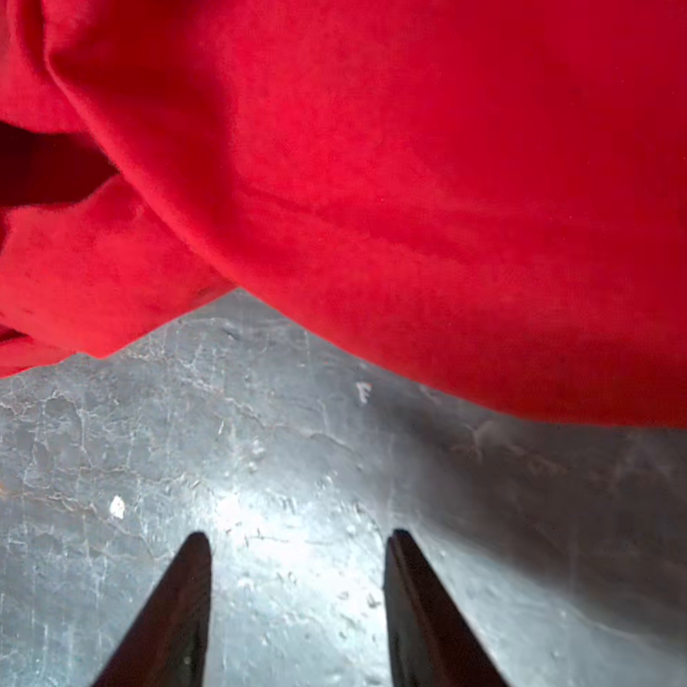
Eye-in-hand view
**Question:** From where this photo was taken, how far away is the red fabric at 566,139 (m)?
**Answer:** 0.100

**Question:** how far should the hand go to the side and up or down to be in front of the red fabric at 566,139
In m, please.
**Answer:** right 0.060, up 0.070

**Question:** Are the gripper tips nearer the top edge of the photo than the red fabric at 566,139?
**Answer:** no

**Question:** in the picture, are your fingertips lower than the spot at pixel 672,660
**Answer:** no

